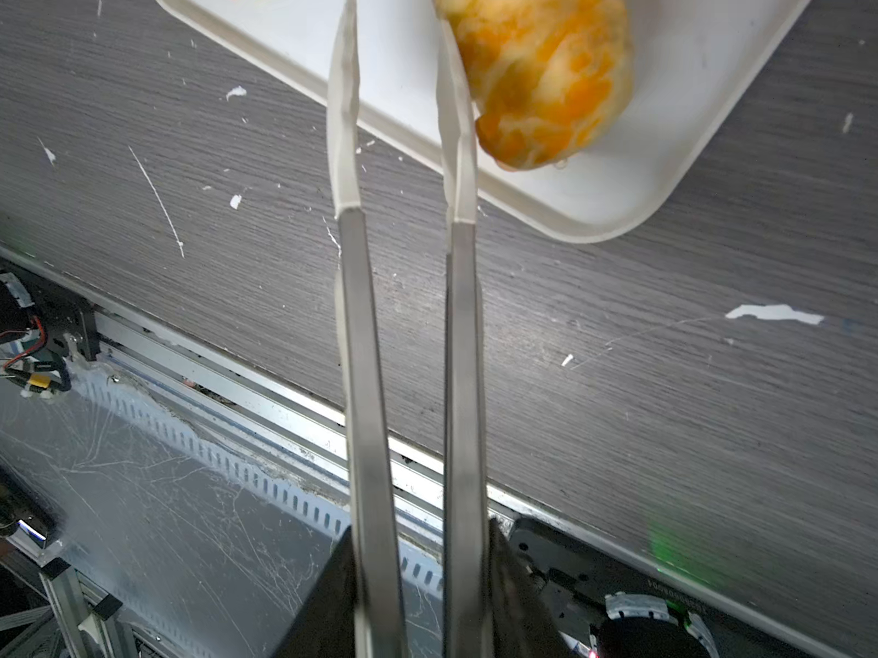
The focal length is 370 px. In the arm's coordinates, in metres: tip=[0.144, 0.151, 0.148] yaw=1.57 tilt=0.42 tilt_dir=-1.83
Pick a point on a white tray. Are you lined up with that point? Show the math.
White tray: pixel (705, 44)
Where the gripper would land: (513, 342)
Error right in the picture: about 0.064 m
Error up in the picture: about 0.128 m
Picture right, in the arm's axes = (cos(yaw), sin(yaw)) = (cos(1.57), sin(1.57)) = (0.001, 1.000)
Picture up, in the arm's axes = (-sin(yaw), cos(yaw)) = (-1.000, 0.001)
Move = error right * picture right + error up * picture up = 0.064 * (0.001, 1.000) + 0.128 * (-1.000, 0.001) = (-0.128, 0.064) m
Goal = tip + move = (0.144, 0.151) + (-0.128, 0.064) = (0.016, 0.215) m
Length of the move = sqrt((-0.128)^2 + 0.064^2) = 0.143 m
Lined up (within 0.02 m)? 0.143 >= 0.02, so no
